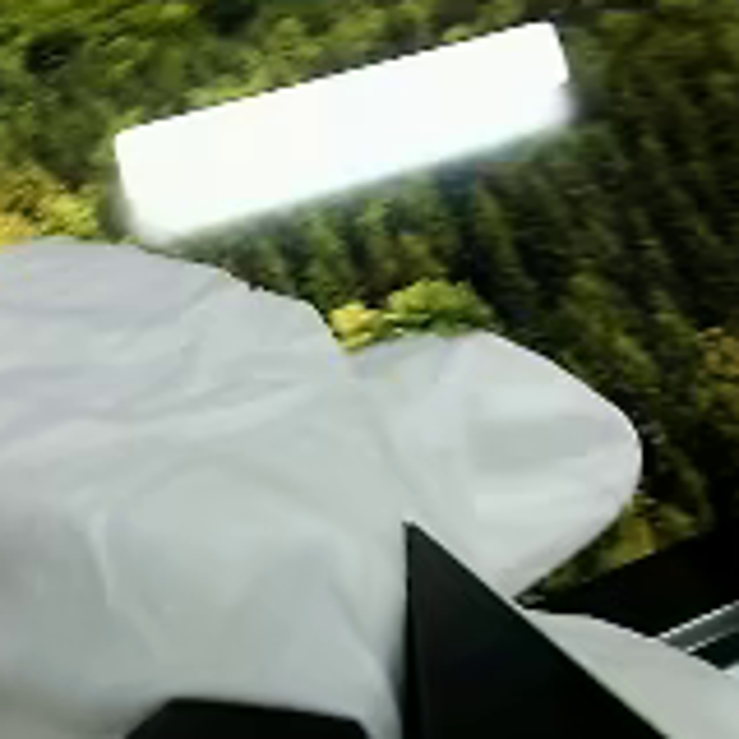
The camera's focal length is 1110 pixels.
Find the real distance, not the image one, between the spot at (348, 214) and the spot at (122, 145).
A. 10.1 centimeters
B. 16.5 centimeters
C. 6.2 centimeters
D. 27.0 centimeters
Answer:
A
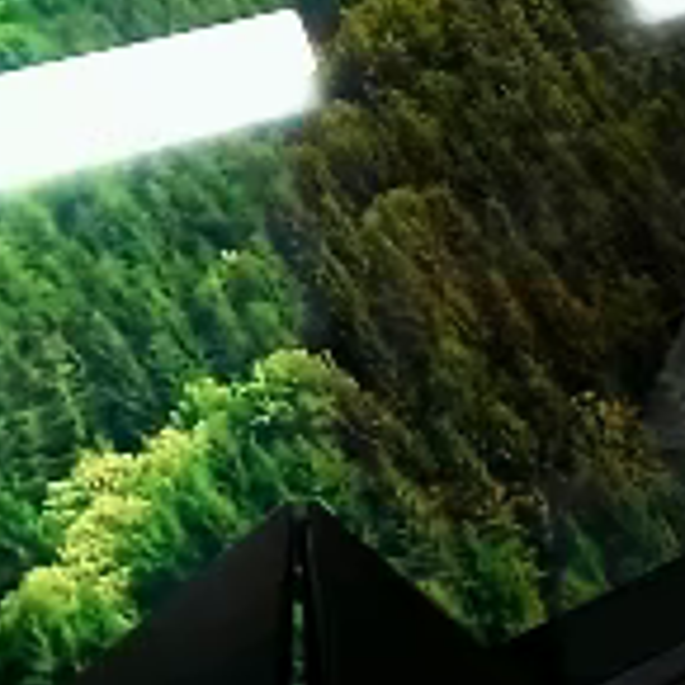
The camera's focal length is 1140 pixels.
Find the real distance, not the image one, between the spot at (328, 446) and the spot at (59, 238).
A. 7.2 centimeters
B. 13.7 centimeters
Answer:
B
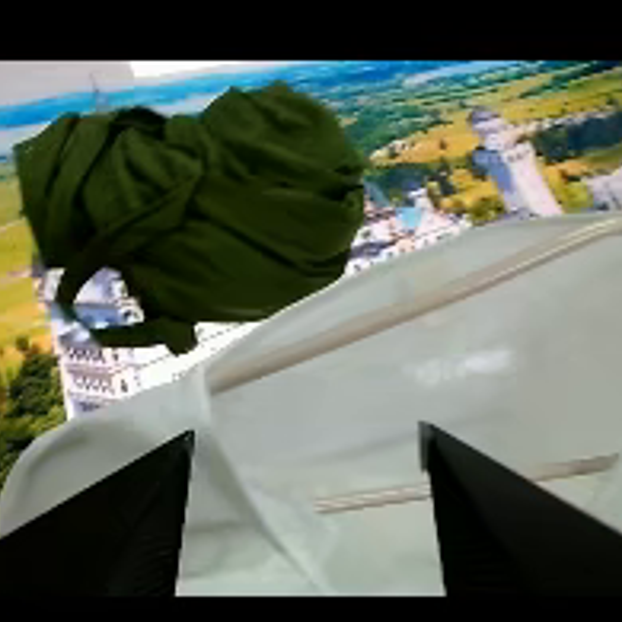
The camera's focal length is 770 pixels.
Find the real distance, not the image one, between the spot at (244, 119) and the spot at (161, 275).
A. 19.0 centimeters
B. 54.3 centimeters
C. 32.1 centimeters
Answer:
A
